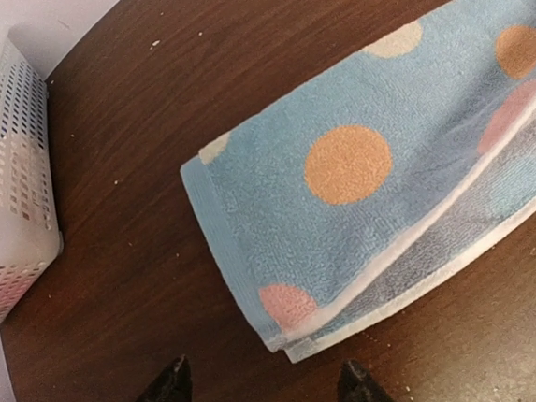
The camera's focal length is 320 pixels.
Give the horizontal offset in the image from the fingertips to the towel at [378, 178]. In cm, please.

About 5.5 centimetres to the right, I think.

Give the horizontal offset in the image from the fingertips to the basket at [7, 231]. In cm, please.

About 18.6 centimetres to the left, I think.

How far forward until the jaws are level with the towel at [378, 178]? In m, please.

0.076 metres in the pointing direction.

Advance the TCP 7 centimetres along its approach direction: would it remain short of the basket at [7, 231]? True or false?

true

